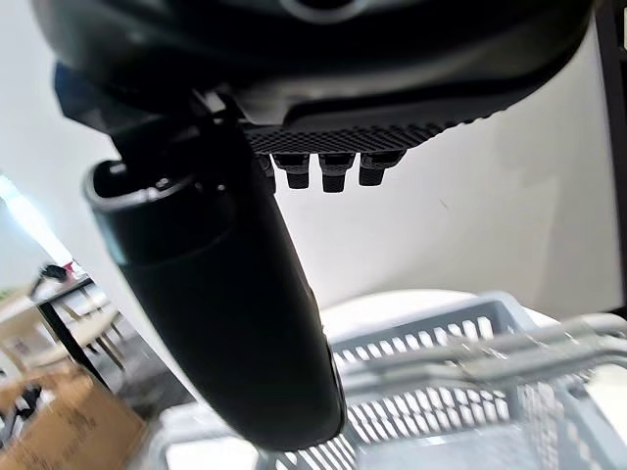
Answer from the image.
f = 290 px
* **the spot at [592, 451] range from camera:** 20 centimetres.
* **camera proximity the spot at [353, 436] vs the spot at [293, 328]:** The spot at [293, 328].
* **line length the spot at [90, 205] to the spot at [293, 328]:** 5 centimetres.
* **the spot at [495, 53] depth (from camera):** 5 centimetres.
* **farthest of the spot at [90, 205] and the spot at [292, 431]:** The spot at [292, 431].
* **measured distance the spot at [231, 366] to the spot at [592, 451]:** 27 centimetres.
